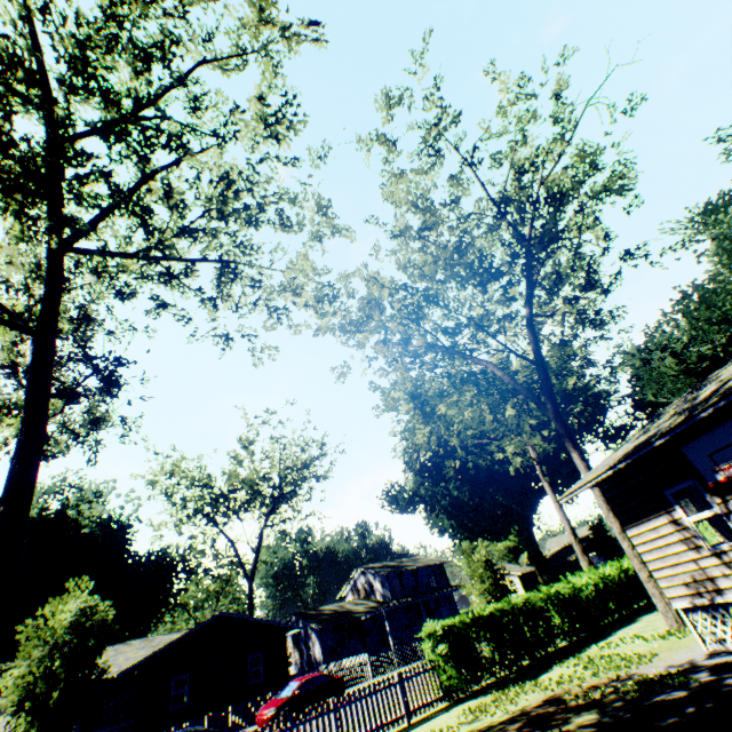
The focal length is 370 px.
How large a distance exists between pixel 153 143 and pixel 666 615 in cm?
2202

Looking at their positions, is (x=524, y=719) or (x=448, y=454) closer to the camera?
(x=524, y=719)

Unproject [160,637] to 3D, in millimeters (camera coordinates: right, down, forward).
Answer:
(-15820, 20932, 28203)

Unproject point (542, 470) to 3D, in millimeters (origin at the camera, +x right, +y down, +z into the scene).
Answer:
(14786, 8757, 30625)

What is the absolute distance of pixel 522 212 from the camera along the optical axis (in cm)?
1808

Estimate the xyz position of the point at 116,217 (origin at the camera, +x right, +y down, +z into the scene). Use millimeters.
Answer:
(-8482, -5027, 12422)

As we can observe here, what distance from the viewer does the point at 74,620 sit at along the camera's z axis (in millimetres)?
18281

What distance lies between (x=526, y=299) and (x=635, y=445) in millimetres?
10249

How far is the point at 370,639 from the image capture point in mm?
39500

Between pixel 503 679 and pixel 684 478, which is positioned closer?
pixel 684 478

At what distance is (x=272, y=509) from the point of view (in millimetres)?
47500

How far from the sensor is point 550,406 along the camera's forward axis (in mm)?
17609

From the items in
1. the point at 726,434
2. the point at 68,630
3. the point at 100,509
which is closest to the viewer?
the point at 726,434

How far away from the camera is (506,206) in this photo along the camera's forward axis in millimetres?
17281

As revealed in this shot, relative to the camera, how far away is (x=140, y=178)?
1188 cm

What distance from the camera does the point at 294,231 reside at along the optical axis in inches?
689

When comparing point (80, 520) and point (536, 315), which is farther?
point (80, 520)

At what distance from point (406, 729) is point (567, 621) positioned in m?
9.77

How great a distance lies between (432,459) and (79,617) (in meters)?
33.1

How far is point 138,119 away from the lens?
10.6 meters

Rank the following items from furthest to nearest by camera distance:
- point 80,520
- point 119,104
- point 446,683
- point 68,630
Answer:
point 80,520 > point 68,630 > point 446,683 > point 119,104

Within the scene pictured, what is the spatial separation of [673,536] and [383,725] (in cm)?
1018

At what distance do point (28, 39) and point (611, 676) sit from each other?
23.0 m
